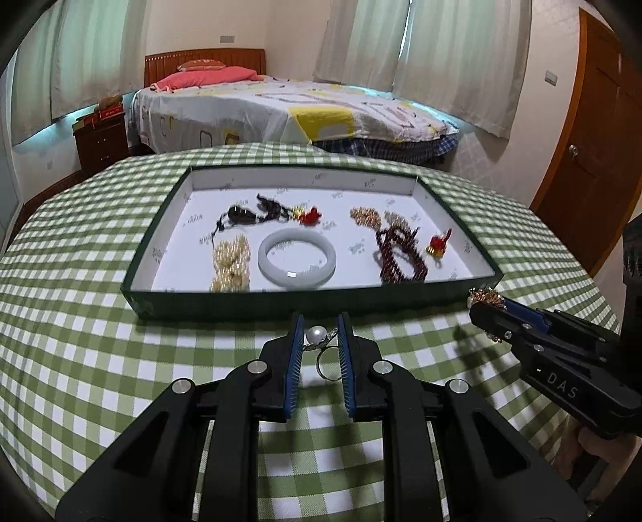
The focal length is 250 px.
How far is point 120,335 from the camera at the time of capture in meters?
0.136

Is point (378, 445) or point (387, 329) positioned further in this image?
point (387, 329)

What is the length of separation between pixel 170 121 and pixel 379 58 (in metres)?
1.486

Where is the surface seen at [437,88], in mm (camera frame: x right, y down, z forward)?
(773, -1136, 1218)

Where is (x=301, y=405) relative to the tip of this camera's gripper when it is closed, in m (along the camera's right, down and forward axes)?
(-0.011, 0.054, 0.001)

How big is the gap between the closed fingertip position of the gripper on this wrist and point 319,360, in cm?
4.0

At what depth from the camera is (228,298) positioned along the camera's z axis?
0.478ft

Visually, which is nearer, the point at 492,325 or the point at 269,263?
the point at 492,325

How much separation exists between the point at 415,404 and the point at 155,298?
0.157 m

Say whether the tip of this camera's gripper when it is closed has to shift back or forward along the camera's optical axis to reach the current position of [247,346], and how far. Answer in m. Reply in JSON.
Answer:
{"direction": "forward", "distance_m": 0.025}

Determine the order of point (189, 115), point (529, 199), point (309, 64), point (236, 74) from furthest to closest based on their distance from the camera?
point (309, 64) → point (236, 74) → point (529, 199) → point (189, 115)

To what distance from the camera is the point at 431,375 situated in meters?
0.153

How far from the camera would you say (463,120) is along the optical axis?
1.252 m

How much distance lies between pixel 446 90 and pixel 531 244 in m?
1.433

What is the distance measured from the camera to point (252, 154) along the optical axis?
40.0 cm

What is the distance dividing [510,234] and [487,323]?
0.318m

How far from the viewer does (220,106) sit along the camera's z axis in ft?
1.988

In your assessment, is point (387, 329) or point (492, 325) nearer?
point (492, 325)

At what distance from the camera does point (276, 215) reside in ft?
0.871

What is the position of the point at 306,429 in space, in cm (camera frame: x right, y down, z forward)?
(-0.9, 10.0, 12.0)

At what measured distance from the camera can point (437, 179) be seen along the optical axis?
447mm

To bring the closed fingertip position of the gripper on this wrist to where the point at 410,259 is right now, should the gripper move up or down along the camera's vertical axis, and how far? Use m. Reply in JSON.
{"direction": "up", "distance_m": 0.034}

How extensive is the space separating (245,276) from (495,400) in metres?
0.227

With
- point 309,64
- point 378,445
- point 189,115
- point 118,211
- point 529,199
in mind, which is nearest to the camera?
point 378,445

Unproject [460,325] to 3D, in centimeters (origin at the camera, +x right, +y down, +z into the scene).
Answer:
(12.4, 5.9, 19.0)

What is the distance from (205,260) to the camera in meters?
0.205

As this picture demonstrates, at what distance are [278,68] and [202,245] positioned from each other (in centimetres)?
276.3
